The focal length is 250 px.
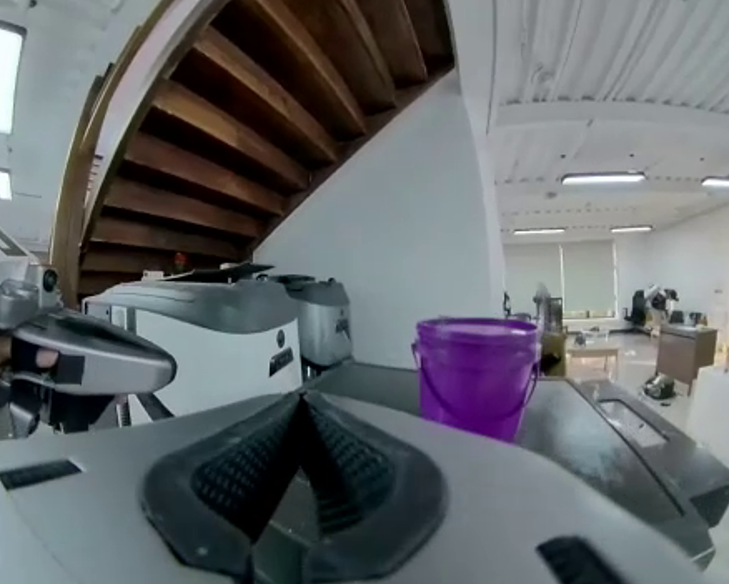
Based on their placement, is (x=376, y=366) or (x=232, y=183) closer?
(x=376, y=366)

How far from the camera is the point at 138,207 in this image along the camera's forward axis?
923 millimetres

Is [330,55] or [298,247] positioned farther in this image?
[298,247]

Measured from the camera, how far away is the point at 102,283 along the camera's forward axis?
3.594 ft

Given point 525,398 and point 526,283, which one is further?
point 526,283

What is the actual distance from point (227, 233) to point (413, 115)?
1610mm

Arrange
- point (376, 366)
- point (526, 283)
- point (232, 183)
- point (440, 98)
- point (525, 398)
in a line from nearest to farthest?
point (525, 398) < point (376, 366) < point (232, 183) < point (440, 98) < point (526, 283)

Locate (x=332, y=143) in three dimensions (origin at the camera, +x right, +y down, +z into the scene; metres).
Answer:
(-0.187, -0.995, 1.515)

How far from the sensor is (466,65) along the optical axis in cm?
118.5

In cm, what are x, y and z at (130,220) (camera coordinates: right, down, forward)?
(-135.3, -41.0, 103.4)

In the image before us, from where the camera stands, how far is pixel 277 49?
0.76m

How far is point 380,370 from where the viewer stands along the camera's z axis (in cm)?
67.9

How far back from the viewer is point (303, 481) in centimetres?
25.1

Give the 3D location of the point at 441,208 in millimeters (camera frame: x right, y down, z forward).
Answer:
(489, -503, 1514)

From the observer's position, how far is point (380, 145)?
1549mm

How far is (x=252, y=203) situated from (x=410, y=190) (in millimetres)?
1033

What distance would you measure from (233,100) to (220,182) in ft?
1.58

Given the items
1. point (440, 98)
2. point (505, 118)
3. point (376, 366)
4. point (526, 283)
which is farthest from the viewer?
point (526, 283)

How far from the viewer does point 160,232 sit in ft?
4.07

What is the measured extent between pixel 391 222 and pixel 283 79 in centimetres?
103.4

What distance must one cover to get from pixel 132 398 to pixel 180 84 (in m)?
1.21

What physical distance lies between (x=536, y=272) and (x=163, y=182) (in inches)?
228.12

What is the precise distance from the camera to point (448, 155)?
58.00 inches
